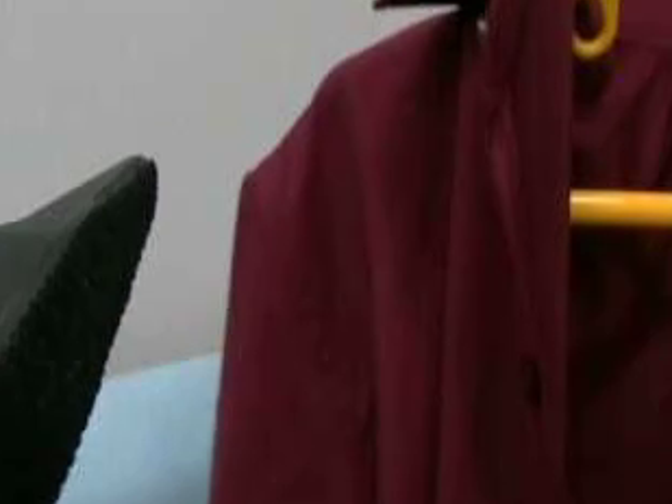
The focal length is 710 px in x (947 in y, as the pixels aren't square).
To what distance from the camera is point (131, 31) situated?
1.755 ft

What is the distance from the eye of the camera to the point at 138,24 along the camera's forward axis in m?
0.537

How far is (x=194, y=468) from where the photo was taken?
1.740 ft

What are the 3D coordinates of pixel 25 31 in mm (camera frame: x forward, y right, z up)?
(499, -217, 116)

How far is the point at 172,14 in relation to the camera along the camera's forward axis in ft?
1.801

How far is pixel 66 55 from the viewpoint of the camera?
515 mm

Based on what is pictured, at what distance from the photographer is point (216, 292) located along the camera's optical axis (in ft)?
2.015

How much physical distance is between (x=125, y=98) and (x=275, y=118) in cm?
12.7

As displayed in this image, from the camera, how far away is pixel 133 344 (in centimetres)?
59.2

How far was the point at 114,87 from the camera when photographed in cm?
53.7

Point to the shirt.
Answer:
(555, 383)

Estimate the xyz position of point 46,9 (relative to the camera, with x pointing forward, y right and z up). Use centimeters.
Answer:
(50.3, -20.4, 12.9)
